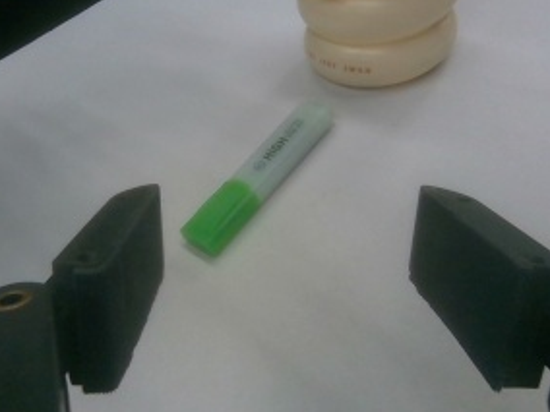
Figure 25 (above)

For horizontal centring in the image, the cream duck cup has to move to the left.
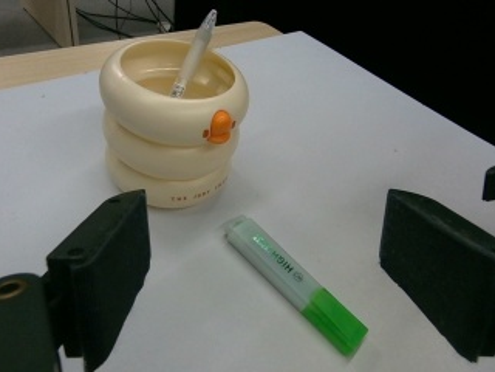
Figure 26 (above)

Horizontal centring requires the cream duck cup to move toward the right.
